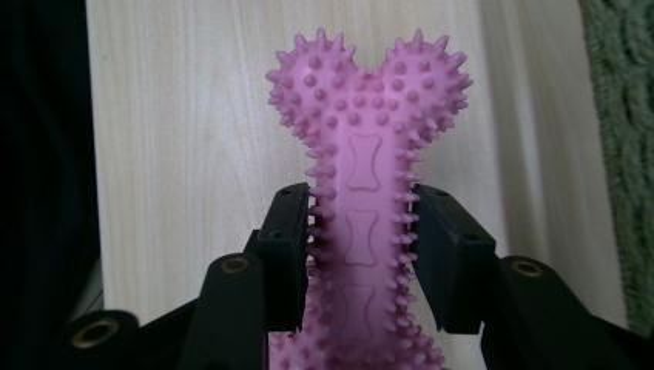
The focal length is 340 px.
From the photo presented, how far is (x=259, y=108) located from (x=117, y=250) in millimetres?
102

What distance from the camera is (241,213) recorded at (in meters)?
0.162

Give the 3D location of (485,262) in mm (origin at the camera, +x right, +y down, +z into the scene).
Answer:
(32, 16, 67)

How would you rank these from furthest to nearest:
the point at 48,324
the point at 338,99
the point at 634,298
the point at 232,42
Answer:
the point at 48,324, the point at 232,42, the point at 634,298, the point at 338,99

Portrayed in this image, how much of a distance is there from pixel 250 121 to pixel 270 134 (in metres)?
0.013

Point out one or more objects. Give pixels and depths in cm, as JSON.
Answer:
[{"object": "pink spiky bone-shaped toy", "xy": [369, 154], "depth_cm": 7.6}]

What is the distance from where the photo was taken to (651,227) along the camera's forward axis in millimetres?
123

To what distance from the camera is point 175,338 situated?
0.200ft

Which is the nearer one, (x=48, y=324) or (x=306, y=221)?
(x=306, y=221)

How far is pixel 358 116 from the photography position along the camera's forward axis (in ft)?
0.252

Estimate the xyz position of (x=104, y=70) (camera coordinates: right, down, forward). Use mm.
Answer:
(-118, -61, 177)

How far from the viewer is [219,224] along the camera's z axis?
16.3 centimetres

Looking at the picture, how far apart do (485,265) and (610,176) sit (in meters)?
0.116

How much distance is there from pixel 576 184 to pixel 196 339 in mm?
161

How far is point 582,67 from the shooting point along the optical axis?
0.148 m

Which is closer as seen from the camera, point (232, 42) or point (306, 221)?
point (306, 221)

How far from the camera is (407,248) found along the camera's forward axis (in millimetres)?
81

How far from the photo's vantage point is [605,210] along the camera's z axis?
14.2cm
